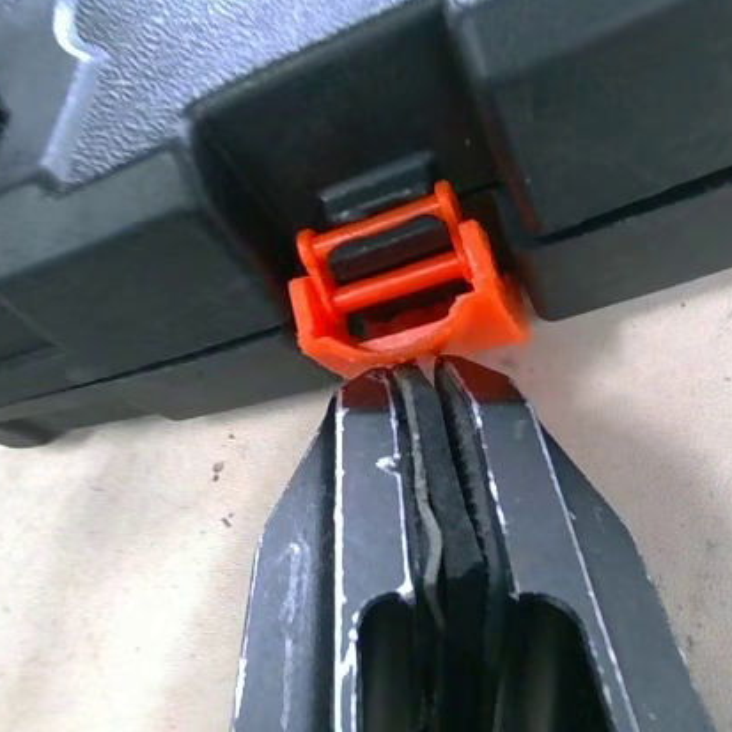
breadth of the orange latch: 1.1 inches
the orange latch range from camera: 3.8 inches
